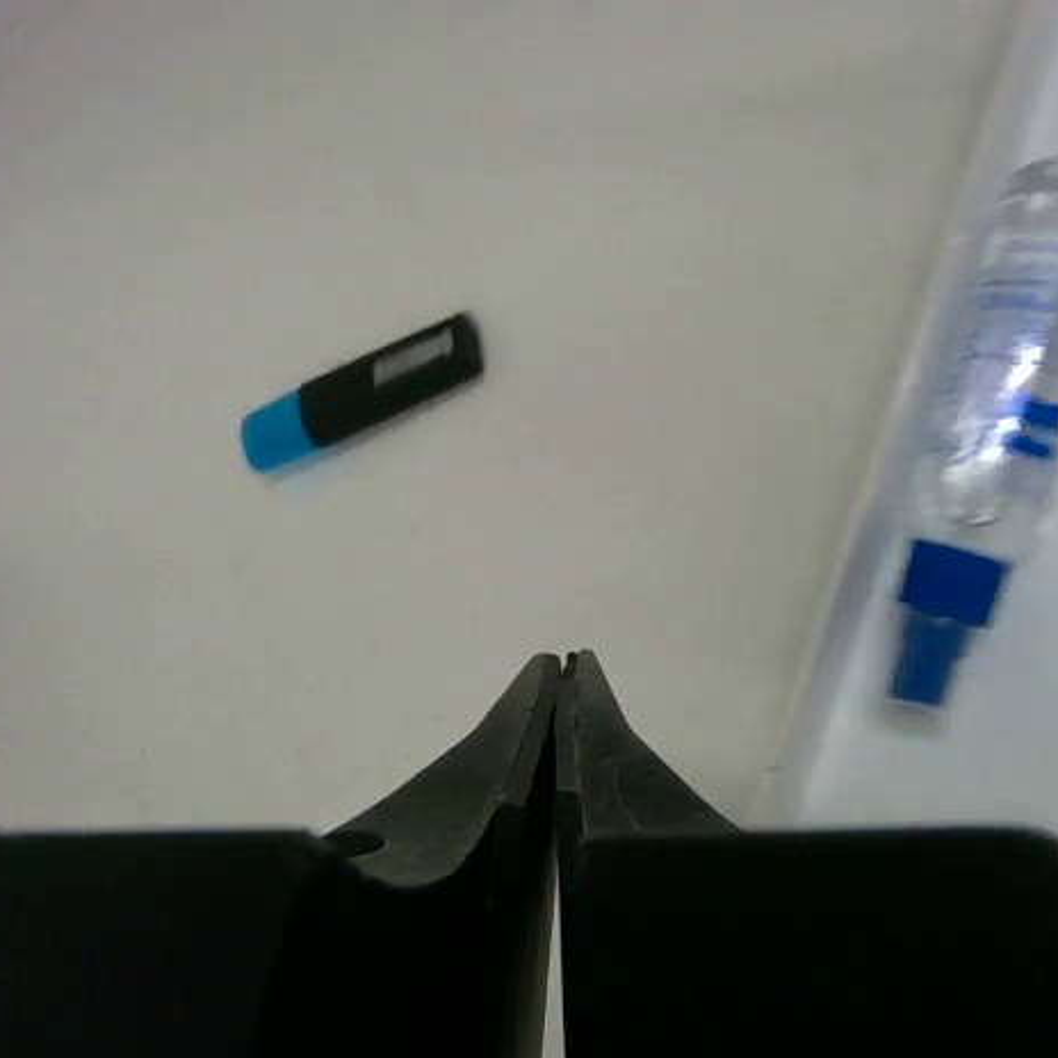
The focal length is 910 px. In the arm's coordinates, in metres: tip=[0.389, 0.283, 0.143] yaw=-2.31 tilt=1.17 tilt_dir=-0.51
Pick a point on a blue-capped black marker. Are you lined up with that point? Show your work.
Blue-capped black marker: pixel (361, 391)
Going straight down, the gripper lands at: (778, 708)
Offset right in the picture ≈ -0.136 m
Offset up in the picture ≈ 0.115 m
Picture right, in the arm's axes = (cos(yaw), sin(yaw)) = (cos(-2.31), sin(-2.31)) = (-0.674, -0.739)
Picture up, in the arm's axes = (-sin(yaw), cos(yaw)) = (0.739, -0.674)
Move = offset right × picture right + offset up × picture up = -0.136 × (-0.674, -0.739) + 0.115 × (0.739, -0.674) = (0.177, 0.023) m
Target = tip + move = (0.389, 0.283) + (0.177, 0.023) = (0.566, 0.306) m
Distance to move = √(0.177² + 0.023²) = 0.178 m
Lined up (within 0.02 m)? 0.178 ≥ 0.02, so no
